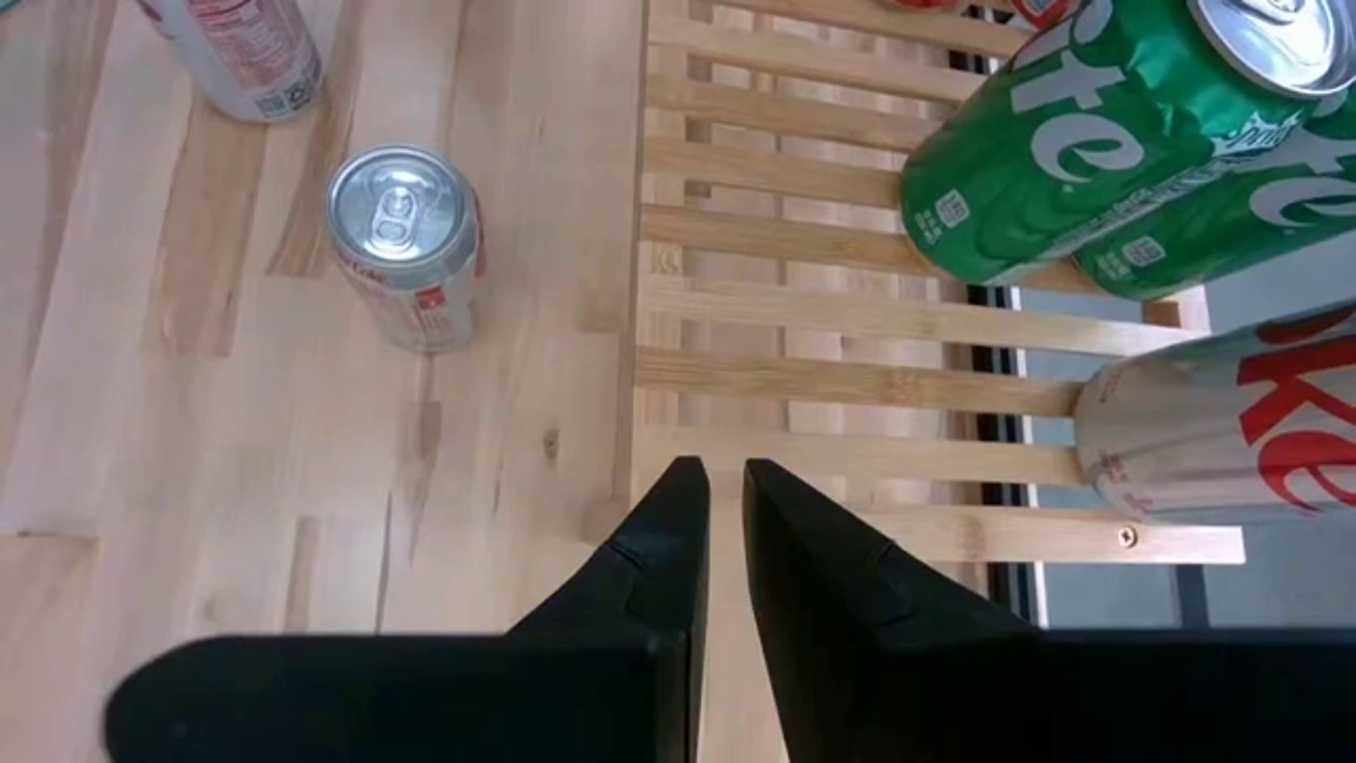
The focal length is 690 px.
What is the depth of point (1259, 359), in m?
0.198
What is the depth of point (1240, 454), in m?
0.202
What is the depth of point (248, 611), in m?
0.340
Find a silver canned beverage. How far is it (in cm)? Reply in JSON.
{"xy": [242, 41], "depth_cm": 32.3}
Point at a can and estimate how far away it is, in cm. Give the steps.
Position in the image: (403, 208)
Edge pixels: (338, 258), (481, 240)
Size in the image = √((481 - 338)² + (258 - 240)²) = 144 px
True size ≈ 5.6 cm
Depth = focal length × true size / size in the image = 690 × 5.6 / 144 = 26.8 cm
